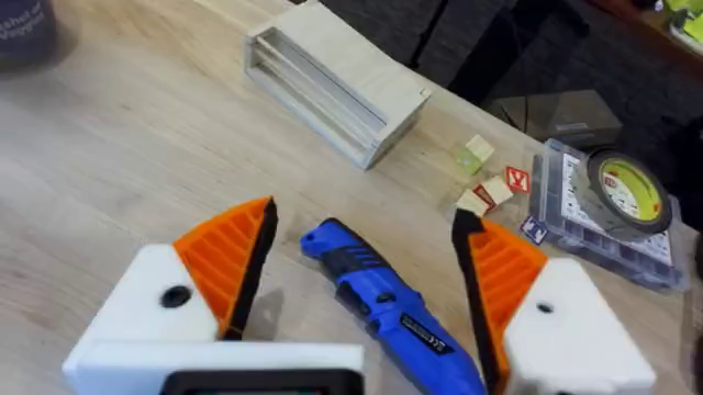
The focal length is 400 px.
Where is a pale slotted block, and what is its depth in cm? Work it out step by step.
Pixel: (334, 81)
Endpoints: (300, 118), (363, 36)
Size in the image = √((363 − 300)² + (118 − 36)²) = 103 px
Actual size ≈ 12.1 cm
Depth = focal length × actual size / size in the image = 400 × 12.1 / 103 = 47.0 cm
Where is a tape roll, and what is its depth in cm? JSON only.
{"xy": [615, 198], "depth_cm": 48.0}
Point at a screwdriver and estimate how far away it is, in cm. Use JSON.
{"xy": [378, 302], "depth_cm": 32.5}
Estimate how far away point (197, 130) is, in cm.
40.7
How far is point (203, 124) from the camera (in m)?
0.412
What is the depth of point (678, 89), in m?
2.489
